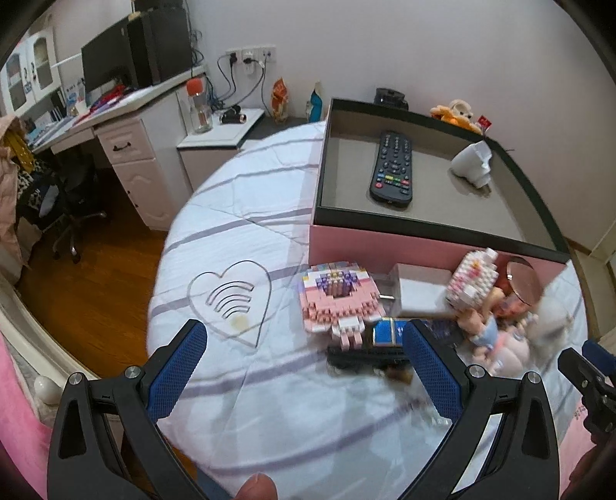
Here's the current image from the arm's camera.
Input: Quick one: depth of pixel [471, 233]? Round it.
Output: about 5 inches
Input: From where this photo was taken, how far away is pixel [281, 429]? Round it.
Output: about 4 inches
Input: How far is pixel [340, 218] from where the picture was taken? Round it.
Output: about 6 inches
Input: What's the extra depth of pixel [121, 217] beyond pixel [282, 67]? Round it.
Output: about 14 inches
Input: Quick one: depth of pixel [469, 141]? Round it.
Output: about 11 inches
Input: Tell me the distance from the viewpoint to pixel [343, 391]. Round it.
Output: about 5 inches
